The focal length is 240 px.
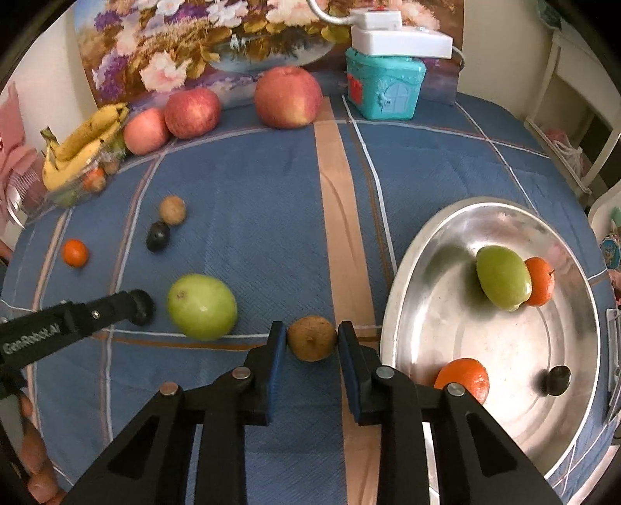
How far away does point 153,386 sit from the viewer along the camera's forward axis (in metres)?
0.131

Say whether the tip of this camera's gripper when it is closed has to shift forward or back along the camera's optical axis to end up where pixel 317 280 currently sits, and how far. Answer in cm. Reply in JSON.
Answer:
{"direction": "forward", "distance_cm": 2.8}

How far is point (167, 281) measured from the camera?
0.166m

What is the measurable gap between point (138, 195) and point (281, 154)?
0.564 ft

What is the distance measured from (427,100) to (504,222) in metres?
0.252

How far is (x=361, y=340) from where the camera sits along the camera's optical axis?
14.0cm

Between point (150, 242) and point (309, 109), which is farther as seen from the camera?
point (309, 109)

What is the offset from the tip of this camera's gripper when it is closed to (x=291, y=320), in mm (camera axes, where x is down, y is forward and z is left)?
(-3, 19, 13)

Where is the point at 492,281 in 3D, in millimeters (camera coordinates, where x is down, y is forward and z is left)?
(10, 125, -123)

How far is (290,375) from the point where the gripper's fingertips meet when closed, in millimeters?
32

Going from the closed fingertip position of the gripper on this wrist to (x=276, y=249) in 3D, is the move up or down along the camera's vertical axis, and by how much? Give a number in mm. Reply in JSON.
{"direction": "up", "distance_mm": 48}

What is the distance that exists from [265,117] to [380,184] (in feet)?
0.485

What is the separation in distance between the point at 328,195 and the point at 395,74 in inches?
6.63

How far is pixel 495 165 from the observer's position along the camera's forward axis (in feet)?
0.664

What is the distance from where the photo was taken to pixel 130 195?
0.216 meters

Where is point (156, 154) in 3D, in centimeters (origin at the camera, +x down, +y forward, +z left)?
(-15.2, 24.8, 20.8)

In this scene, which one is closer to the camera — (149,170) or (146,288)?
(146,288)

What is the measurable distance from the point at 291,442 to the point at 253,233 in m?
0.147

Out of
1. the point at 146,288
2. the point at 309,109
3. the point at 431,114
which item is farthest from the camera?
the point at 431,114

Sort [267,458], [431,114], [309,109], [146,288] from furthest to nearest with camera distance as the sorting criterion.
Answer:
[431,114] → [309,109] → [146,288] → [267,458]

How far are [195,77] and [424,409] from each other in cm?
41.0

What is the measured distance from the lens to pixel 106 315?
10.7 cm

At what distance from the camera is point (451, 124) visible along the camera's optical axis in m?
0.239

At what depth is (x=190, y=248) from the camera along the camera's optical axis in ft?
0.580

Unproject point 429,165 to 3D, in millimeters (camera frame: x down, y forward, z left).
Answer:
(-97, 195, -116)

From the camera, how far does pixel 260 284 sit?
0.159 meters

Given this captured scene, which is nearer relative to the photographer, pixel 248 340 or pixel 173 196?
pixel 248 340
